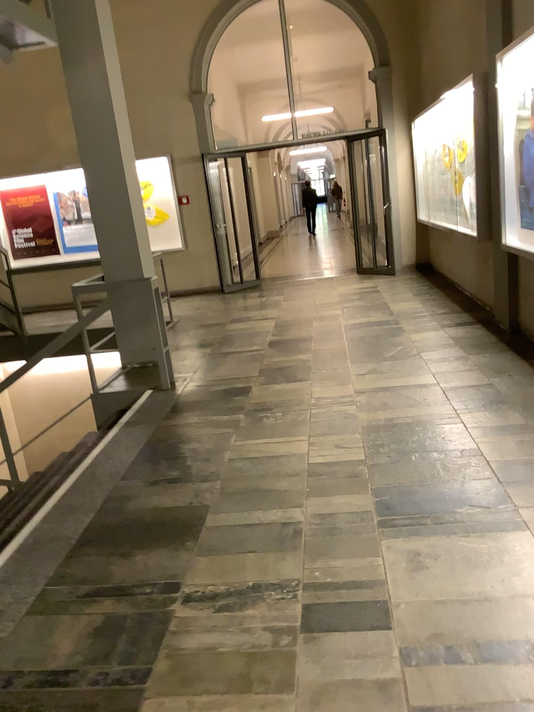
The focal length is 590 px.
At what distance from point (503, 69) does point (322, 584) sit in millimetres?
3977

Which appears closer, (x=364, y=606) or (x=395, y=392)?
(x=364, y=606)

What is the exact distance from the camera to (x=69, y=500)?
3.06 metres

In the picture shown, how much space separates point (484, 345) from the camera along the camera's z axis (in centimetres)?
482

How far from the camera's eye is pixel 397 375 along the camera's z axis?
4316mm

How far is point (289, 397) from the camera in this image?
4.18 metres

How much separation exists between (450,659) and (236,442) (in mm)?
1988

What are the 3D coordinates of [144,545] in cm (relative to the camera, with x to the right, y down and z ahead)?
(-54, 83, 255)

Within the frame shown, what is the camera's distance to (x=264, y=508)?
2740mm

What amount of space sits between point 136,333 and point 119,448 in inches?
51.1

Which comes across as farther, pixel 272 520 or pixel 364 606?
pixel 272 520

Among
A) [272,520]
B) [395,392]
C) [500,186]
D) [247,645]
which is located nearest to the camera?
[247,645]

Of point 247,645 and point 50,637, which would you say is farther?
point 50,637

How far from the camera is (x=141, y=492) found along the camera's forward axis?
3.06 meters

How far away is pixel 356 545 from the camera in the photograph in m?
2.36

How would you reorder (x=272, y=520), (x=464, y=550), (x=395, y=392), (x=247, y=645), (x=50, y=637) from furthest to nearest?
(x=395, y=392)
(x=272, y=520)
(x=464, y=550)
(x=50, y=637)
(x=247, y=645)

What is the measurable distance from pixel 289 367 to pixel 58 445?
81.5 inches

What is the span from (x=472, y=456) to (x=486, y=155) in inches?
116

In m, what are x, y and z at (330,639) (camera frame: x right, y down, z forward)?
(0.20, 0.91, 1.88)

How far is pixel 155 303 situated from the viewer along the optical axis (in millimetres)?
4695

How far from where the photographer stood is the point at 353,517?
2566 millimetres

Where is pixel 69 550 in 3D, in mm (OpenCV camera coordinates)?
(-869, 862, 2572)

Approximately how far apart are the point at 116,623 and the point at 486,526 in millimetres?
1475
